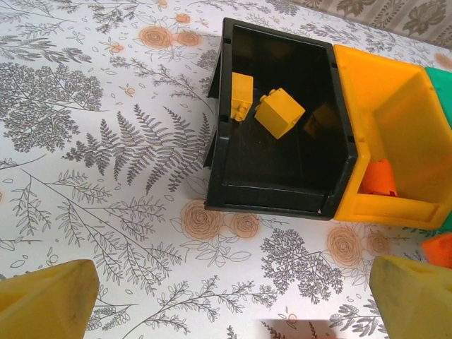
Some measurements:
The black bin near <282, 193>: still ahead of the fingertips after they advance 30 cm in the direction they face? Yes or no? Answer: no
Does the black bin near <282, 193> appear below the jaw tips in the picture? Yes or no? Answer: no
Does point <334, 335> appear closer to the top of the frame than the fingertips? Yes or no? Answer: no
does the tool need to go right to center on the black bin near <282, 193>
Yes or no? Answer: yes
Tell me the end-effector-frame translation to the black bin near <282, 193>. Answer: 4.4 cm right; 5.0 cm down; 13.5 cm forward
